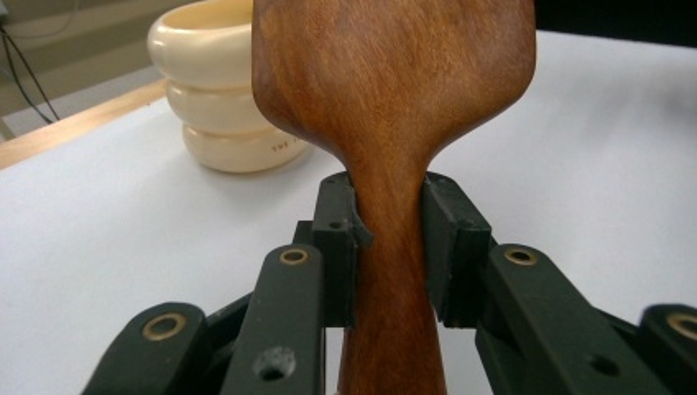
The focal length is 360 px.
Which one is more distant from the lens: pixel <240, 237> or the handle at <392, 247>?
That's pixel <240, 237>.
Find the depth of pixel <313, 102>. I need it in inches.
Approximately 3.4 inches.
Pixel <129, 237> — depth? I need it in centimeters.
The depth is 22.2 centimeters.
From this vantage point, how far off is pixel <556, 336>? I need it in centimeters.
Its depth is about 5.2 centimeters.
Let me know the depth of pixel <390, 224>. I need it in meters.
0.082 meters or so.
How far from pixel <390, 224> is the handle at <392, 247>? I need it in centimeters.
About 0.5 centimeters.
